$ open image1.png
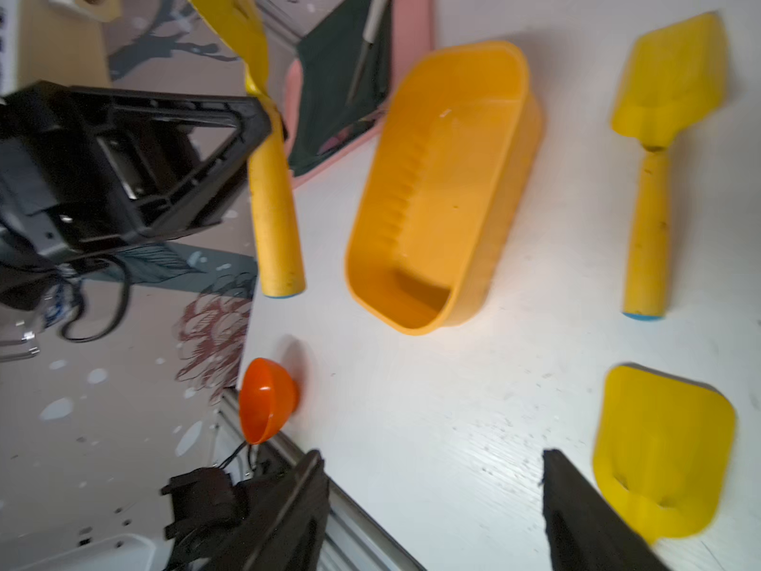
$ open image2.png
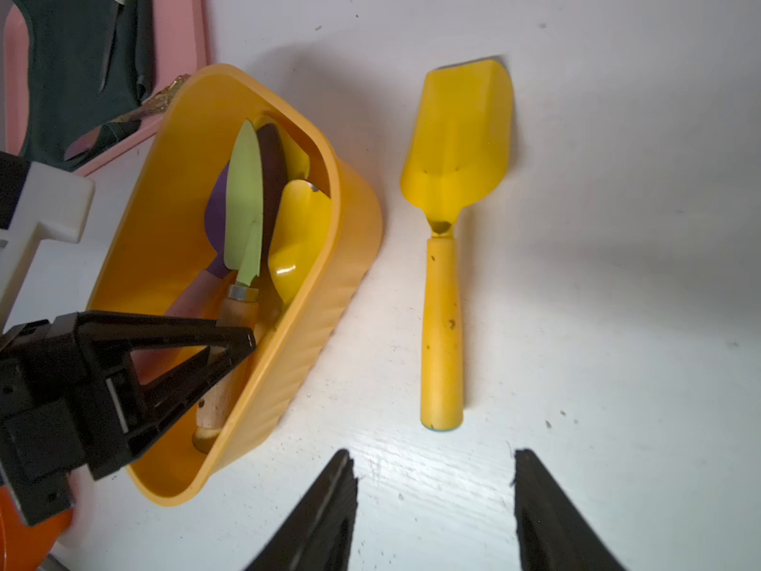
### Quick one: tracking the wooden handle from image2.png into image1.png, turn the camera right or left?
Right

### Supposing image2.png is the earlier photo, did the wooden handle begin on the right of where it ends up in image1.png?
No

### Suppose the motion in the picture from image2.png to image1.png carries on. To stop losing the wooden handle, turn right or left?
Right

